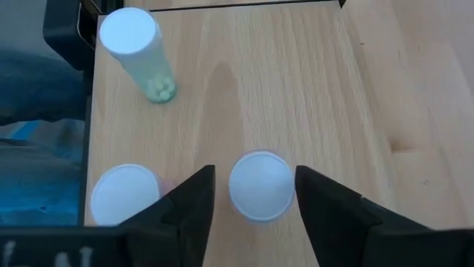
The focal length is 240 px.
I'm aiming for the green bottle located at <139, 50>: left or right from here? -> Left.
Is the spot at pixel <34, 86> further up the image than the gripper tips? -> Yes.
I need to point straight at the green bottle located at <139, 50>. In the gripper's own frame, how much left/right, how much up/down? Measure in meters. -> Left 0.055 m, up 0.052 m.
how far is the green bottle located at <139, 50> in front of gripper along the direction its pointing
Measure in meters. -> 0.020 m.
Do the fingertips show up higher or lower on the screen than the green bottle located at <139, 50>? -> Lower.
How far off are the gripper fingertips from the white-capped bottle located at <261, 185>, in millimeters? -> 19 mm.
